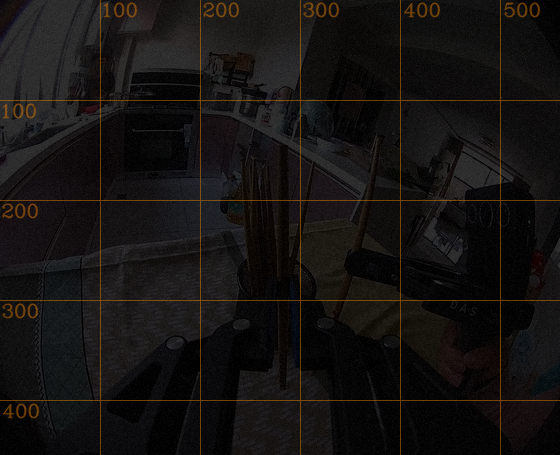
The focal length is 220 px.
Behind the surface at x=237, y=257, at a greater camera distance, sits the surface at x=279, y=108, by 1276 millimeters.
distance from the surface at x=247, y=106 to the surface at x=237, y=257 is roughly 1982 millimeters
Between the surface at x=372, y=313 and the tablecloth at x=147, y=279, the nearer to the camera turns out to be the tablecloth at x=147, y=279.
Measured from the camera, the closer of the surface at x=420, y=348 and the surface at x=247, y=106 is the surface at x=420, y=348.
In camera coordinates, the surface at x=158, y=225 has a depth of 1505 millimeters.
